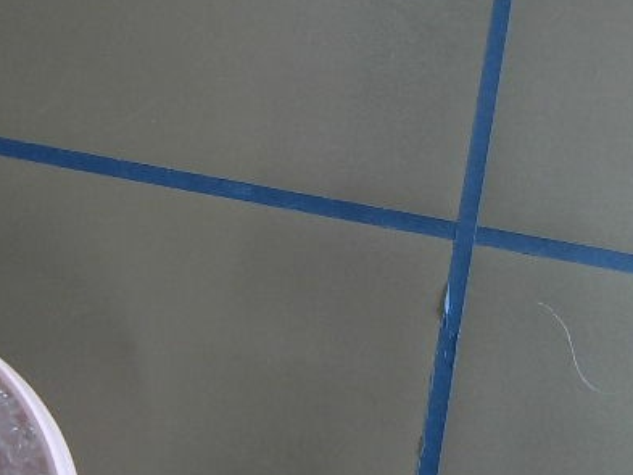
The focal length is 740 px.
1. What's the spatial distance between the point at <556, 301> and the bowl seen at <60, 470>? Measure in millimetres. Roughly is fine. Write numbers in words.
Two hundred forty-five millimetres.
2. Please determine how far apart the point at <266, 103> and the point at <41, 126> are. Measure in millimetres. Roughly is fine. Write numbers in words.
One hundred twenty-three millimetres.
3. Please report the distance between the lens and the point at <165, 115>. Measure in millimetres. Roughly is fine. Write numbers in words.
Four hundred ten millimetres.
